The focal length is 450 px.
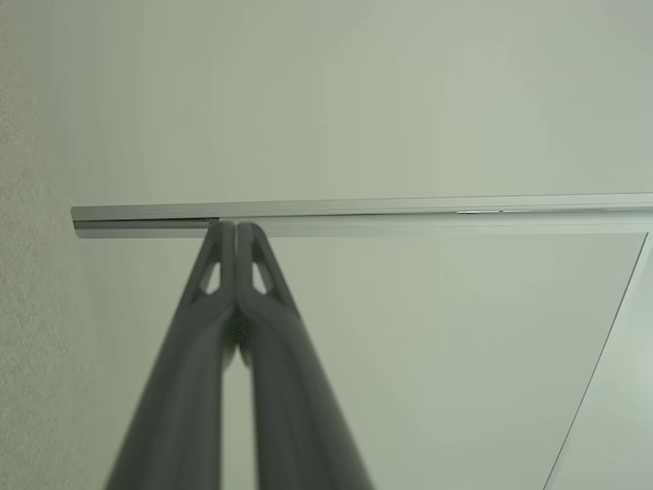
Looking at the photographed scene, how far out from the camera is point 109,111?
508 millimetres

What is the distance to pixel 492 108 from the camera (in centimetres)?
61.3

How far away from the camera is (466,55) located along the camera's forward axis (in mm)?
580

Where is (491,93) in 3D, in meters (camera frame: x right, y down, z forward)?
(0.212, -0.197, 0.604)

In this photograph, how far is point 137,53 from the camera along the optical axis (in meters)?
0.499

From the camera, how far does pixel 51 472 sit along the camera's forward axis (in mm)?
214

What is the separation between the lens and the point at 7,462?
18.3 centimetres

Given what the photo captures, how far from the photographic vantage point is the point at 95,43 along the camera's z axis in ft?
1.509

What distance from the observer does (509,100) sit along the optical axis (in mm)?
610

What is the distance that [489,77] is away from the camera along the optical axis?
1.957ft
